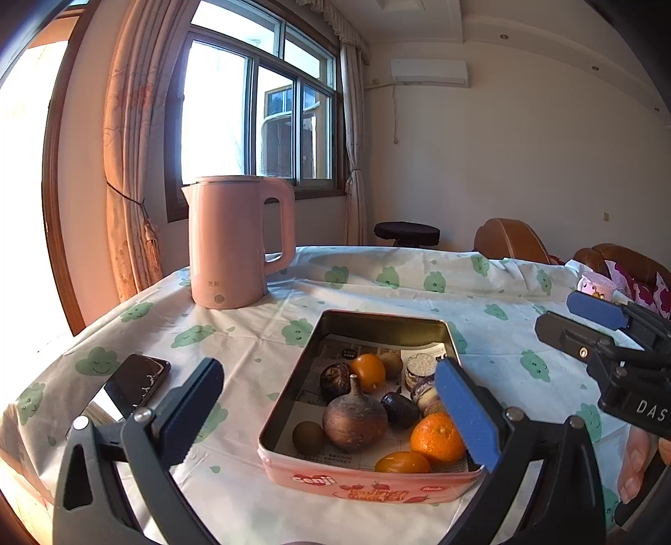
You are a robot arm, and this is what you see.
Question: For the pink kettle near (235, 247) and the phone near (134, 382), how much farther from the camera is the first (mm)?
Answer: 169

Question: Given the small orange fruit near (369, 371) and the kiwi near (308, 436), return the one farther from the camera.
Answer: small orange fruit

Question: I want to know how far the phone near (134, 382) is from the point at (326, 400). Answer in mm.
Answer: 215

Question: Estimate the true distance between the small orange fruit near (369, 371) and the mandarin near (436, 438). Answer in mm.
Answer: 95

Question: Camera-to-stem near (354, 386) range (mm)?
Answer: 180

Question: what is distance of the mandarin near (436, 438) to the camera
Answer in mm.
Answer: 146

